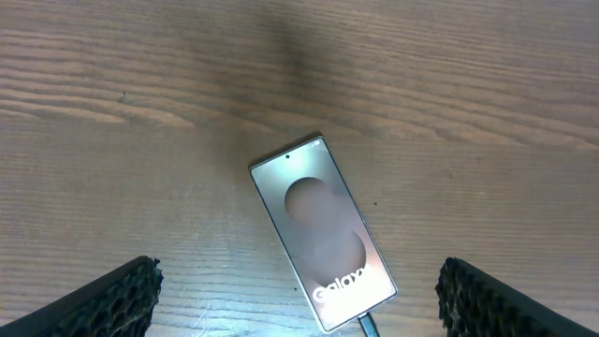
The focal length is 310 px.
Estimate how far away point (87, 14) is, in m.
0.281
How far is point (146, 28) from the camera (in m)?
0.286
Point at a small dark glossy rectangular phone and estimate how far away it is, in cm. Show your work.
Position in the image: (320, 232)
Edge pixels: (285, 151), (361, 313)
Size in pixels = √((361 - 285)² + (313 - 151)²) = 179 px
True size ≈ 16.1 cm
Depth = focal length × true size / size in pixels = 310 × 16.1 / 179 = 27.9 cm
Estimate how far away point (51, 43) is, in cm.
27.3
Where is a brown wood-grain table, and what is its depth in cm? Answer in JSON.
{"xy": [141, 112], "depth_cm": 27.6}
